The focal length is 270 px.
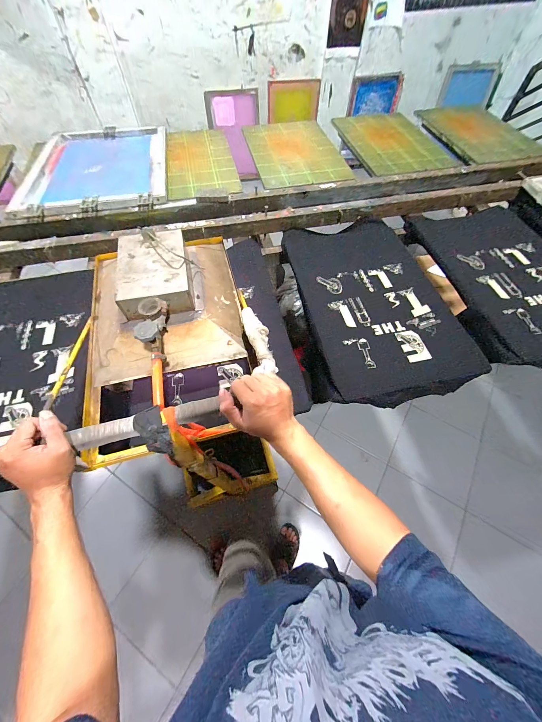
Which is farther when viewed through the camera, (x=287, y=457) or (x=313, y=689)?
(x=287, y=457)

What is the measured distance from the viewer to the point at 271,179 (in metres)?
1.129

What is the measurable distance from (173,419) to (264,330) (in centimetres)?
26.0

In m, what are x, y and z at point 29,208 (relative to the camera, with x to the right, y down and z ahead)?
(-0.805, -0.510, 0.896)

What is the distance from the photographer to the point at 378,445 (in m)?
1.777

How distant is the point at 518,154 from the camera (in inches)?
44.31

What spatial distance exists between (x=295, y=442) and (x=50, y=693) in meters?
0.361

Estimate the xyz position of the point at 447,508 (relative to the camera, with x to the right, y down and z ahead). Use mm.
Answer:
(990, 828, 1506)

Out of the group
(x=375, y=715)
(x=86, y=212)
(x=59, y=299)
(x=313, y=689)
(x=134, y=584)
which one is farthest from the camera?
(x=134, y=584)

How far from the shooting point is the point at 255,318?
2.023 feet

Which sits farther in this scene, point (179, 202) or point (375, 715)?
point (179, 202)

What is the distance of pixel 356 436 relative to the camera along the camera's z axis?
1839mm

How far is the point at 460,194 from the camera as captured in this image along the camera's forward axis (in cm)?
98.7

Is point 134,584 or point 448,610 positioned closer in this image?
point 448,610

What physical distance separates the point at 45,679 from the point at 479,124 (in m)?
2.165

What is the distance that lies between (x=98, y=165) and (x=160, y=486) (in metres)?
1.527

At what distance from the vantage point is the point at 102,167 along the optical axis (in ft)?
3.663

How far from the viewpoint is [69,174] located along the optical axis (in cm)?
107.6

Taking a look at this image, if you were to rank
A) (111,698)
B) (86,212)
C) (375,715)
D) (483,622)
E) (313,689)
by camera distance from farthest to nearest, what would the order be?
(86,212), (111,698), (483,622), (313,689), (375,715)

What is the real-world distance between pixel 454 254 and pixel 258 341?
0.829 m

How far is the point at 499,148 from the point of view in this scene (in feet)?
3.936

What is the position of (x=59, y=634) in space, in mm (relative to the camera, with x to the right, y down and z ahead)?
(-233, 302, 297)

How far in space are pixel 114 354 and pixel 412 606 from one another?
25.54 inches
